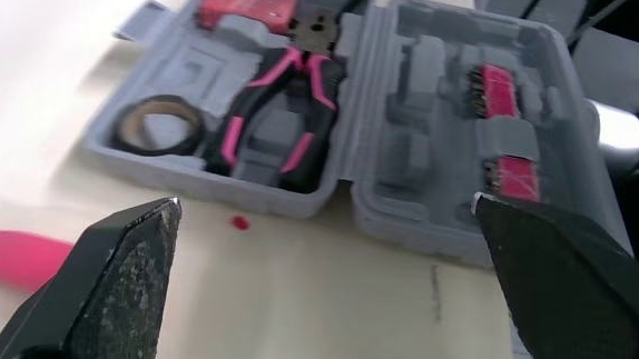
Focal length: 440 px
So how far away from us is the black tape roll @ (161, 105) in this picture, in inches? Approximately 8.9 inches.
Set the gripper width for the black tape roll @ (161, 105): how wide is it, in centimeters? Roughly 4.3 centimeters.
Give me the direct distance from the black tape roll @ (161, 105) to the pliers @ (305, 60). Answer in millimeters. ~89 millimeters
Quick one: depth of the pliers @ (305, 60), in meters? About 0.262 meters.
